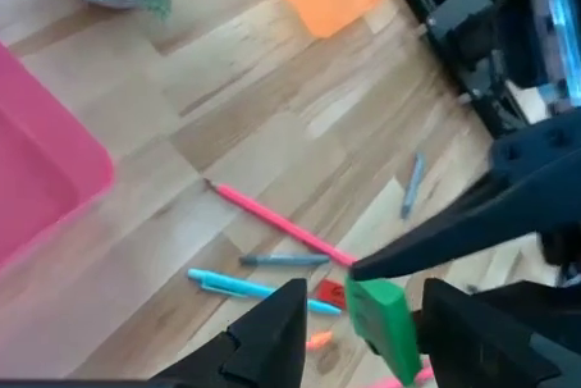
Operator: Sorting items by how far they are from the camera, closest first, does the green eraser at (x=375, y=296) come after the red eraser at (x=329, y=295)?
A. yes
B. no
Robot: B.
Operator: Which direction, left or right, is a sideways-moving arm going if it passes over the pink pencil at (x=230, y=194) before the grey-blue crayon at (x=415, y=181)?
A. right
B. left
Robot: A.
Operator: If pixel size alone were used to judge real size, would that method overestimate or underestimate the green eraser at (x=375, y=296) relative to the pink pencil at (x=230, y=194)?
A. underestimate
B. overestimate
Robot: B.
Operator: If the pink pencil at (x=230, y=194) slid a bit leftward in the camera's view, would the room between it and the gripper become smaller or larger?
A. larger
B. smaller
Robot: A.
